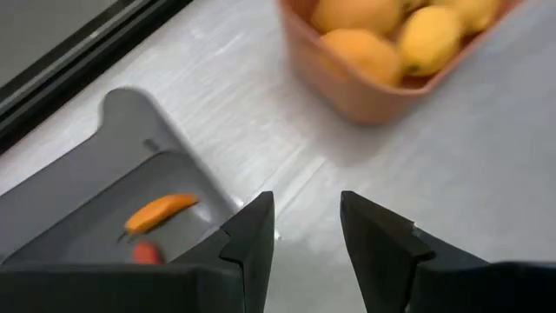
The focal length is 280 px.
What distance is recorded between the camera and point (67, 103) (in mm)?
272

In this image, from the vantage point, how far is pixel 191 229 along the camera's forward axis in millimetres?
229

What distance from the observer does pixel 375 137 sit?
254mm

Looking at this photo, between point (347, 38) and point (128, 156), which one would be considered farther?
point (128, 156)

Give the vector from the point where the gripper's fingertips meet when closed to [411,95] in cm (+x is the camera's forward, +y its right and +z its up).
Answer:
(6.7, 7.2, 5.9)

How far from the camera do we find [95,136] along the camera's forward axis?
0.259m

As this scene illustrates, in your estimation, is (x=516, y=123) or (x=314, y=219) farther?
(x=516, y=123)

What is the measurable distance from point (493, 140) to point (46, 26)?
46.2 centimetres

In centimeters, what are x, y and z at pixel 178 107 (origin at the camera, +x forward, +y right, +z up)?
(26.8, -9.7, 4.9)

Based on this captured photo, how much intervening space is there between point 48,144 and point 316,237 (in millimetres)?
257

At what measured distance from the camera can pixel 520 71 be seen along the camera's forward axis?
0.899 ft

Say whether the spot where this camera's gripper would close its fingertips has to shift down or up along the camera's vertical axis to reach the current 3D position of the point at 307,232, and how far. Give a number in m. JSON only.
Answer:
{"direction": "down", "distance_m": 0.040}

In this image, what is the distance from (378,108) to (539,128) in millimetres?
170

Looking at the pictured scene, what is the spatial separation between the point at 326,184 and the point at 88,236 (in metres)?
0.201

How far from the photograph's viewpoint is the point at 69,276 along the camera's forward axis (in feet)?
0.113

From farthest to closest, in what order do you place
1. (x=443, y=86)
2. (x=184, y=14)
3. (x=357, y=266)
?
(x=184, y=14) → (x=443, y=86) → (x=357, y=266)

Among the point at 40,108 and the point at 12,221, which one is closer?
the point at 12,221

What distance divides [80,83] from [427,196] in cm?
33.9

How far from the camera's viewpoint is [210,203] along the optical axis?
0.236m

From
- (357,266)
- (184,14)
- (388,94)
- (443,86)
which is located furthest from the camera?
(184,14)

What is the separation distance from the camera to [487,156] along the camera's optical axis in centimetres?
24.6

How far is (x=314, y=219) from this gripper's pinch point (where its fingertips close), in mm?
126

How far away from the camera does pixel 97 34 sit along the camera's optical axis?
0.279 meters

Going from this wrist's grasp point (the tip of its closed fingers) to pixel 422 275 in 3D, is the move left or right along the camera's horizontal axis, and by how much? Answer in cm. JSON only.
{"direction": "right", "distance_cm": 1.8}

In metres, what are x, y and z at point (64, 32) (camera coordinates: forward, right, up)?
(0.294, -0.228, 0.133)

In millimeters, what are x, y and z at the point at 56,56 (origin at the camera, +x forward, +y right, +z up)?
(276, -222, 101)

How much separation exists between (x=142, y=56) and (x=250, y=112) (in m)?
0.133
